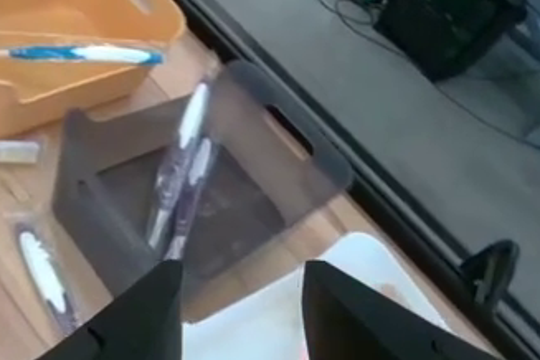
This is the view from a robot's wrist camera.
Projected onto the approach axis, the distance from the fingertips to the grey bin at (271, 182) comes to 13.5 in.
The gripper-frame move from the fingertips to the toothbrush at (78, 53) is 4.0 in to the left, 0.3 in up and 13.2 in forward.
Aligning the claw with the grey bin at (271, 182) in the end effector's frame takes 2.2 in to the right and 4.0 in down.
